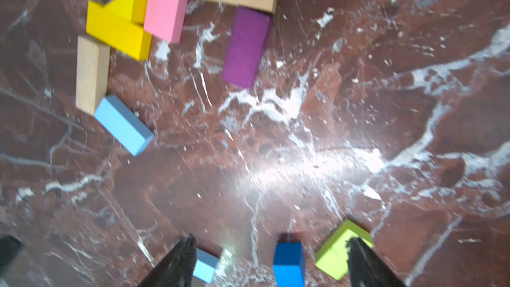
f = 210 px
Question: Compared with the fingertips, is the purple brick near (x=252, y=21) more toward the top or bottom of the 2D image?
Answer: Top.

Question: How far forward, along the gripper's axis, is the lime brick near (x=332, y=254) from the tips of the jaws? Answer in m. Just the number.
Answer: 0.082

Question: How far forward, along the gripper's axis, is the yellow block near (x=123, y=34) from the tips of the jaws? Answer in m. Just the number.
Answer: 0.154

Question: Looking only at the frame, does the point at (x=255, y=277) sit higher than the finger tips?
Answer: Nope.

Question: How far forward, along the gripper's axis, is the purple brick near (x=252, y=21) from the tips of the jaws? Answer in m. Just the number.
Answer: 0.130

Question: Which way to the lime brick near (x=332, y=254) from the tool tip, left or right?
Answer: right

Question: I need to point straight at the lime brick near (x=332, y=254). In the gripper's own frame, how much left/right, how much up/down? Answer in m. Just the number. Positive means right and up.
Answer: (0.063, -0.128)

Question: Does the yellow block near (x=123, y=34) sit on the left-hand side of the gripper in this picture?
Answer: Yep.

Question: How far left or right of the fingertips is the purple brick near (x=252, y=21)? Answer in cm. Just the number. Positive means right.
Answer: -1.7

